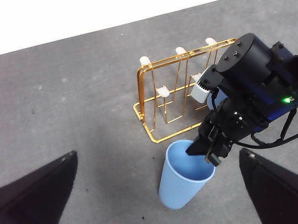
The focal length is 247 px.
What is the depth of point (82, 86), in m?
0.668
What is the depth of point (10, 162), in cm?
52.7
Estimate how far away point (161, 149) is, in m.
0.545
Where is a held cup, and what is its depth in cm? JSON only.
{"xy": [183, 180], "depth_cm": 36.6}
